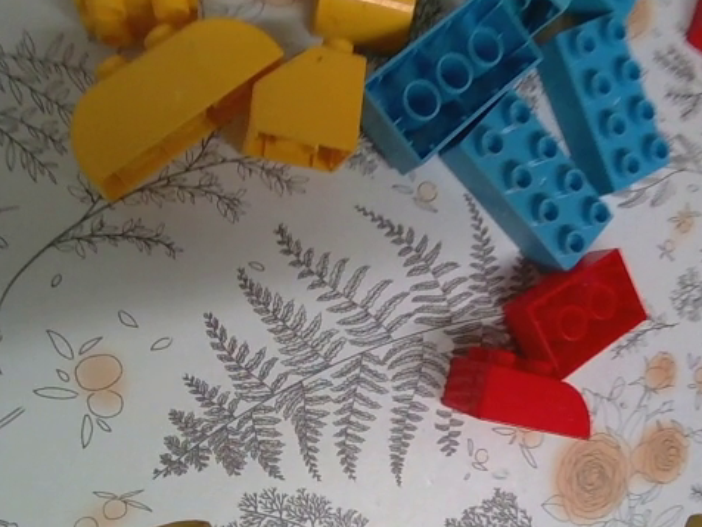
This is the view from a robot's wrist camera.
| the orange-yellow lego seen at (157, 104) length | 6.0 centimeters |
| the orange-yellow lego seen at (157, 104) z-depth | 15.0 centimeters |
